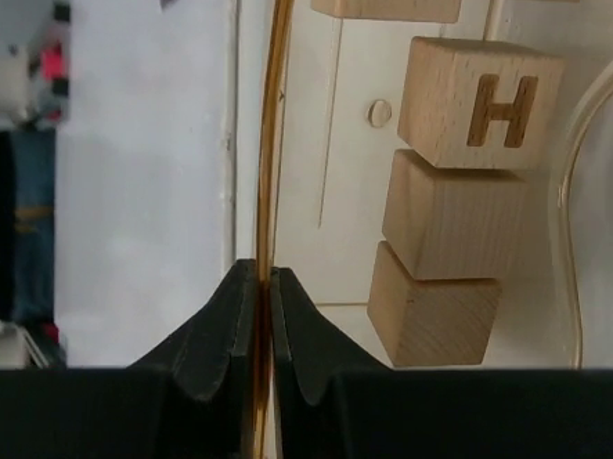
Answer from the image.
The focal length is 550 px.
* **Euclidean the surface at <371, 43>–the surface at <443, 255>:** 11.8 cm
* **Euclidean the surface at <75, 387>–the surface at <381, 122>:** 21.0 cm
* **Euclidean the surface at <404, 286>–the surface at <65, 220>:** 76.4 cm
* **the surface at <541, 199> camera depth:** 17.7 cm
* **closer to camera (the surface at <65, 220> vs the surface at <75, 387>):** the surface at <75, 387>
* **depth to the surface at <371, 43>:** 23.2 cm
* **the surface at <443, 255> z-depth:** 15.3 cm
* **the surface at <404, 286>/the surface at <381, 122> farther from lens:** the surface at <381, 122>
